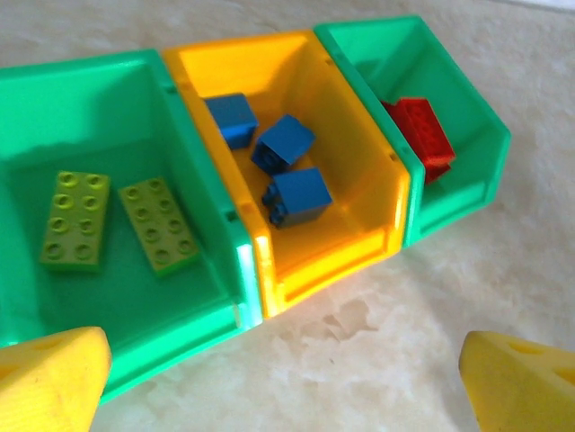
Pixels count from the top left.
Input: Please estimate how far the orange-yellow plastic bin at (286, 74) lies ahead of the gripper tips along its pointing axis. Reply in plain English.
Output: 0.246 m forward.
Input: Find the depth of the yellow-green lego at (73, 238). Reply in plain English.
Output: Depth: 0.217 m.
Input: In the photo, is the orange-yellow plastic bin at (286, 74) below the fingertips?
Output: No.
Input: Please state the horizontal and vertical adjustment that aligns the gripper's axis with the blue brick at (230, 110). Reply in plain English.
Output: Just 0.042 m to the left and 0.027 m up.
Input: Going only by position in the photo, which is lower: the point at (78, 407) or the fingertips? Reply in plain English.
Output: The point at (78, 407) is lower in the photo.
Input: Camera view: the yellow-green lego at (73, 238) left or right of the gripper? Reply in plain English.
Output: Left, no doubt.
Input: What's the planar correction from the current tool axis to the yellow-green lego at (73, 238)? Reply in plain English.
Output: The sideways and vertical offset from the gripper's axis to the yellow-green lego at (73, 238) is 0.131 m to the left and 0.034 m down.
